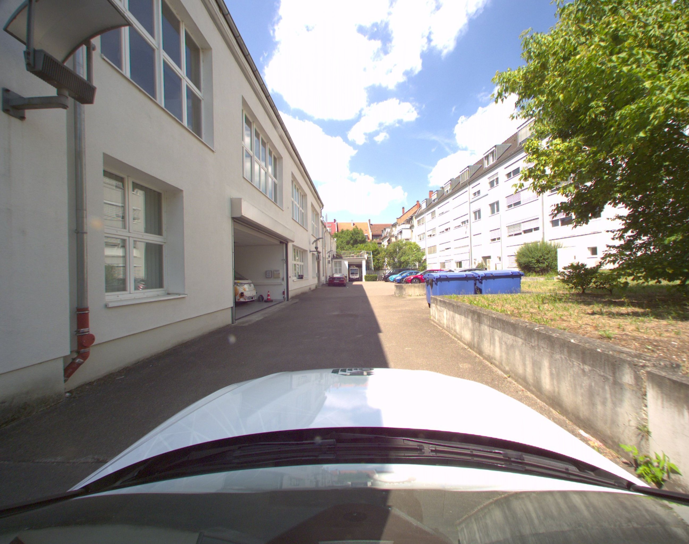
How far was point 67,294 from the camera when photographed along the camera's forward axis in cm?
325

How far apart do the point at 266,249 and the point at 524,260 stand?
17.2 m

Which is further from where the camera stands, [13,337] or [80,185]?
[80,185]

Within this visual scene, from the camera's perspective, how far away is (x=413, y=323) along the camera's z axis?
6966mm

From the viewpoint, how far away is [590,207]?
195 inches

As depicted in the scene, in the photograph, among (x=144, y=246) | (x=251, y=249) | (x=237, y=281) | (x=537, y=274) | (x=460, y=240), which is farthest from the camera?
(x=460, y=240)

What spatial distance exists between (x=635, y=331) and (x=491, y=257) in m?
30.1

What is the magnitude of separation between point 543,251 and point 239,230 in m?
18.6

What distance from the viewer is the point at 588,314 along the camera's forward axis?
3.78 m

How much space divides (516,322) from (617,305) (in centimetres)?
249

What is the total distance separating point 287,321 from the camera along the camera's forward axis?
26.2ft

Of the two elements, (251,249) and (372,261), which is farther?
(372,261)

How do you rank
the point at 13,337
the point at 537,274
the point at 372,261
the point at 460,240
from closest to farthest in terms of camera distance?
the point at 13,337 → the point at 537,274 → the point at 460,240 → the point at 372,261

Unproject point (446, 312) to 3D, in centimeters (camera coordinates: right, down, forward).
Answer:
(222, 94, 589)

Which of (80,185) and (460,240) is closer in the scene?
(80,185)

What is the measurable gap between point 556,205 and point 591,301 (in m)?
2.35

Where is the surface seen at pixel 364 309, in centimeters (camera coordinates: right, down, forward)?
(61, 152, 1012)

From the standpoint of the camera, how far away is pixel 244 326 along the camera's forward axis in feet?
23.6

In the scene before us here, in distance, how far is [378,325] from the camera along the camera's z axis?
6.96m

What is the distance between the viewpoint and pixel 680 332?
2571mm

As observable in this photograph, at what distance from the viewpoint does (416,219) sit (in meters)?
54.5

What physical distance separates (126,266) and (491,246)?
106 ft

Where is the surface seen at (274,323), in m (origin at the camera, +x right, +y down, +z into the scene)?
(-2.24, 1.56, 7.69)
